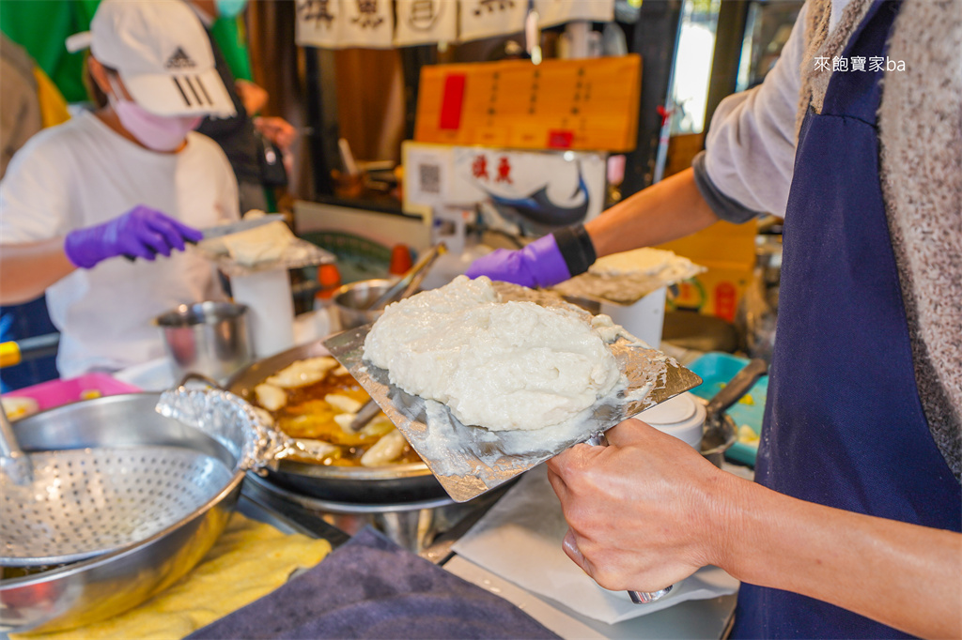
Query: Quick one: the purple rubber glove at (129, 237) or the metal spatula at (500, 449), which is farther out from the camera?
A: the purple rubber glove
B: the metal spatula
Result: A
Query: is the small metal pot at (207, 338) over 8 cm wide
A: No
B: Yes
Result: B
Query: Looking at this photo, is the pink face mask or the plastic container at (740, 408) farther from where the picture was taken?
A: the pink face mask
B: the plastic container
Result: A
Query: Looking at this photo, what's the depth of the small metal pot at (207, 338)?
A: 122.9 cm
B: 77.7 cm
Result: B
